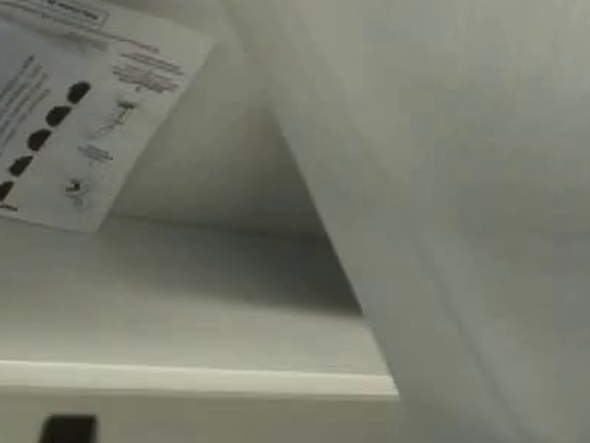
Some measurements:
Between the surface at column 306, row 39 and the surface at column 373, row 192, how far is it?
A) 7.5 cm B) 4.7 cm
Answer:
B
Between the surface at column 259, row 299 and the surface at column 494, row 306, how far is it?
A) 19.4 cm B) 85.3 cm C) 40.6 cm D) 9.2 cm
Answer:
C
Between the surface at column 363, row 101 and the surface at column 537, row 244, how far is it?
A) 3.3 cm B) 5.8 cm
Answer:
B
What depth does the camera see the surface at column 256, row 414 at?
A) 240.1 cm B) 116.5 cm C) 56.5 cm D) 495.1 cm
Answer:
C
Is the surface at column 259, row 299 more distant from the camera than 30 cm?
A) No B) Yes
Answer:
B
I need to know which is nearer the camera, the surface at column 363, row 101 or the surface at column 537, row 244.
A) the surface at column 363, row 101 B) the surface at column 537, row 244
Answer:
B
